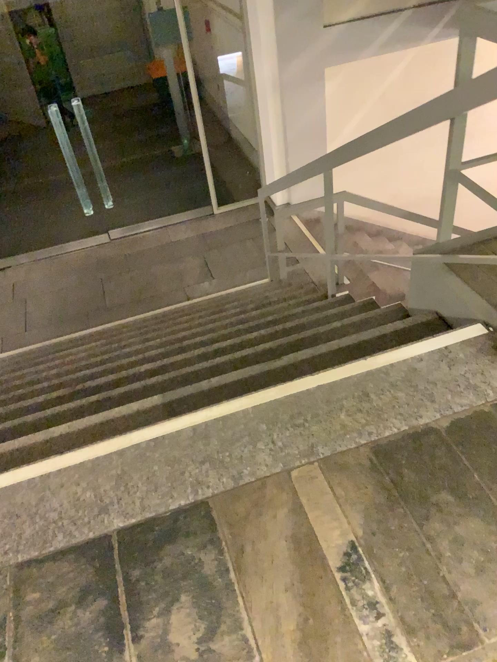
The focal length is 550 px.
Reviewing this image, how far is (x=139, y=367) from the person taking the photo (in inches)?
105

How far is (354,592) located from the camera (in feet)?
4.28

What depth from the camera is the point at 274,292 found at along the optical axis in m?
4.04

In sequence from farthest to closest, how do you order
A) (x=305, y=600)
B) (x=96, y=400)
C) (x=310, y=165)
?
(x=310, y=165)
(x=96, y=400)
(x=305, y=600)

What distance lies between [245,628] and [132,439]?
68 centimetres

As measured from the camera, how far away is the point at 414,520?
55.9 inches

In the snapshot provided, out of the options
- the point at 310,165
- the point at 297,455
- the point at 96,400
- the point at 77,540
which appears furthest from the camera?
the point at 310,165

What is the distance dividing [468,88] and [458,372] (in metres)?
0.87

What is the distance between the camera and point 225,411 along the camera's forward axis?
177cm

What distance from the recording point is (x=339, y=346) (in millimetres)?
2193

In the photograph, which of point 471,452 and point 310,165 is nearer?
point 471,452

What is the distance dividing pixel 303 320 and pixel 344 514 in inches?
56.9

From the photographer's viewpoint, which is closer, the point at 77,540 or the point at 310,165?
the point at 77,540

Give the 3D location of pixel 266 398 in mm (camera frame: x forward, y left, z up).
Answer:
(1800, -63, -243)

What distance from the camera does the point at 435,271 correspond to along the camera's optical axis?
7.33ft

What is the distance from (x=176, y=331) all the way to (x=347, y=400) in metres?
1.82

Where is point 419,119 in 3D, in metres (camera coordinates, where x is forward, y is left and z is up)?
(1.92, -0.60, 0.72)

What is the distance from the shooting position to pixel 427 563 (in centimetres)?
133

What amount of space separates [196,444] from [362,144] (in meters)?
1.42

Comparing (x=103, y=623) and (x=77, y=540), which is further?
(x=77, y=540)

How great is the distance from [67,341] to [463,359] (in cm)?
303

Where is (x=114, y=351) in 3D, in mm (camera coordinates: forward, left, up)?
(3250, 788, -164)

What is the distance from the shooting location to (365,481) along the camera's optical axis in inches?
60.1
